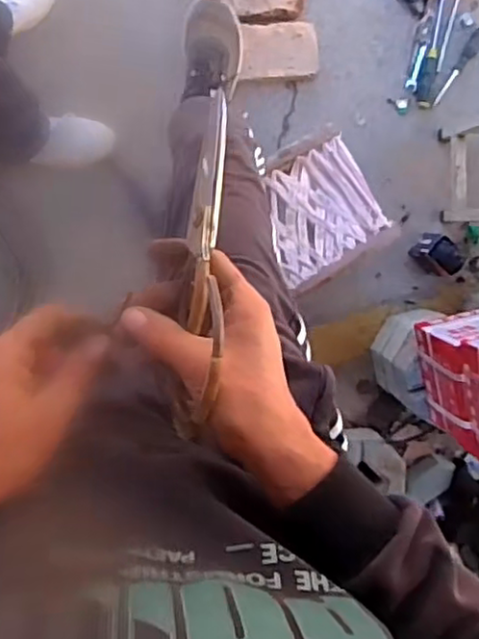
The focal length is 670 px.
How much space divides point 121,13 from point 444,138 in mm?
742

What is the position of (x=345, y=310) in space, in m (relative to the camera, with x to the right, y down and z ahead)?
(0.230, -0.021, 1.449)

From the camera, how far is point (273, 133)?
4.439 feet

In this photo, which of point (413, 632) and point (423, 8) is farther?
point (423, 8)

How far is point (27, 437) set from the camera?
40.8 cm

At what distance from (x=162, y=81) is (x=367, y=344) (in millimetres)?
731

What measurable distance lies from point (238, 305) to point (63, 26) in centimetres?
120.6

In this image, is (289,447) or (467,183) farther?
(467,183)

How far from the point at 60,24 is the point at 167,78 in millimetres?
243

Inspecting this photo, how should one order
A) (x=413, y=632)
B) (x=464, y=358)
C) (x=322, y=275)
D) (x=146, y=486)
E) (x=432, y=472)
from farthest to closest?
1. (x=432, y=472)
2. (x=322, y=275)
3. (x=464, y=358)
4. (x=146, y=486)
5. (x=413, y=632)

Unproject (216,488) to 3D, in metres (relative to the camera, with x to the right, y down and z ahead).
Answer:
(-0.014, 0.108, 0.455)

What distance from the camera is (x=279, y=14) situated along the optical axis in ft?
4.266

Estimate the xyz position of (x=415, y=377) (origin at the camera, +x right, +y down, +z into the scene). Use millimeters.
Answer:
(330, 108, 1261)

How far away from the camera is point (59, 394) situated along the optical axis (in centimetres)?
41.8

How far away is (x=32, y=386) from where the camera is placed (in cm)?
41.0

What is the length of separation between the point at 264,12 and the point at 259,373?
1103 mm

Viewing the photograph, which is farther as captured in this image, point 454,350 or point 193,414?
point 454,350

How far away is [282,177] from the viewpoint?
1130 mm

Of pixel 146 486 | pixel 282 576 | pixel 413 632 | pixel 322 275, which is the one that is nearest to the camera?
pixel 282 576

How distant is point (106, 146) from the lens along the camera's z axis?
51.23 inches

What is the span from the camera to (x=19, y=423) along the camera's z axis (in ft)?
1.331

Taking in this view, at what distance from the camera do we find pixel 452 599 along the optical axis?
40.9cm

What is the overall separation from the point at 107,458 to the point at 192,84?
0.789 m
